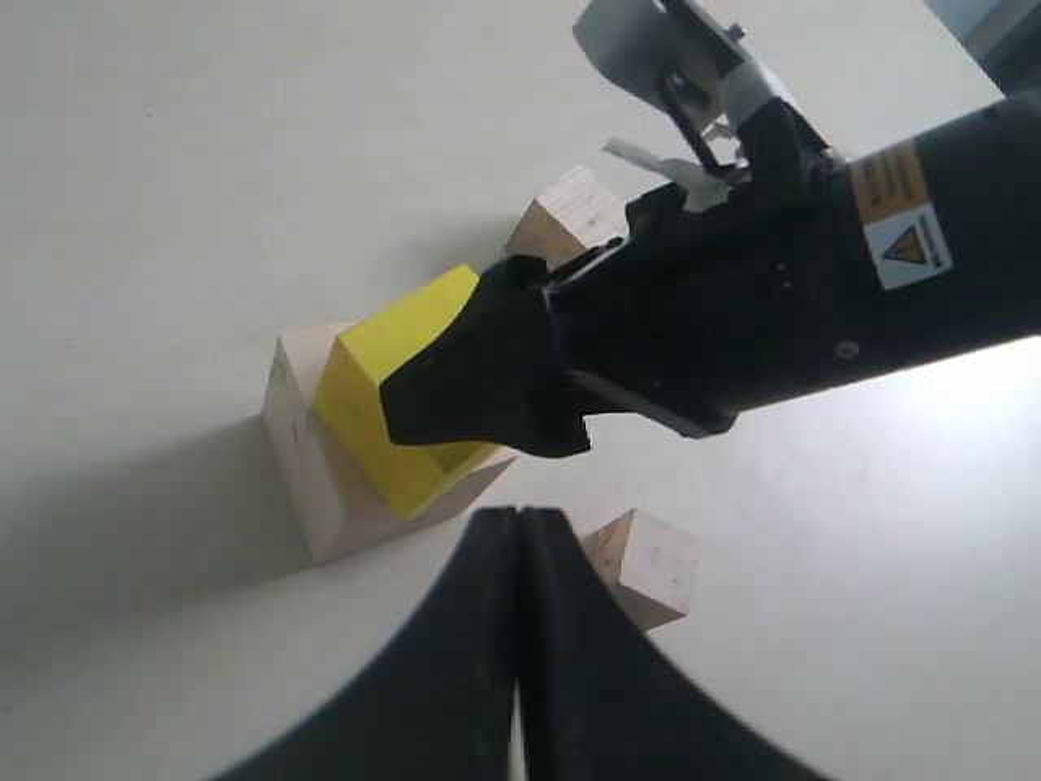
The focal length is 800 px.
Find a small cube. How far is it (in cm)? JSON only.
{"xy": [644, 557], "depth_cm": 38.4}
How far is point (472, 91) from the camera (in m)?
0.56
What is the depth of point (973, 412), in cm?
57.7
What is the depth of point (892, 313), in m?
0.18
